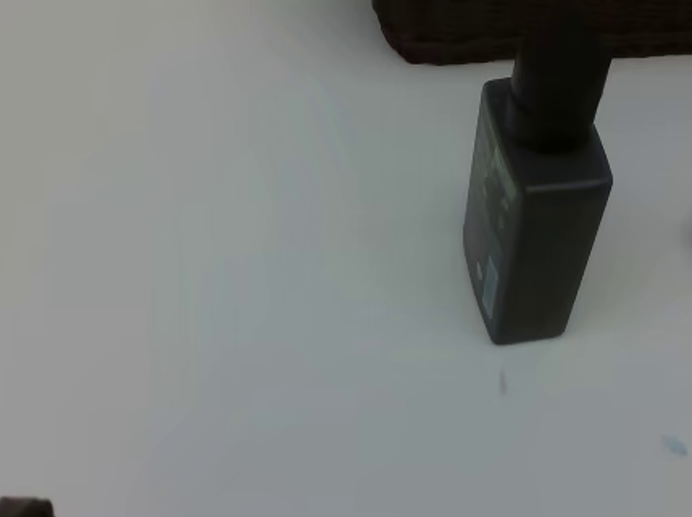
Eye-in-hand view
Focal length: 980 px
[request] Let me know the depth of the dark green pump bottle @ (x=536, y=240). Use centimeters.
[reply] About 35 cm
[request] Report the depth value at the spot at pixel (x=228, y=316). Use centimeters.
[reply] About 42 cm
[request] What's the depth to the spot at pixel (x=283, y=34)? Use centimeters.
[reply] About 53 cm
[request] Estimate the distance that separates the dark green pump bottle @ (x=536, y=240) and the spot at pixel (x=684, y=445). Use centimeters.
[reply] About 11 cm
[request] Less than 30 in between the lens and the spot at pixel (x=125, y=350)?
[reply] Yes
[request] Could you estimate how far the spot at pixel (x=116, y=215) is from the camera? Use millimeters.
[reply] About 456 mm
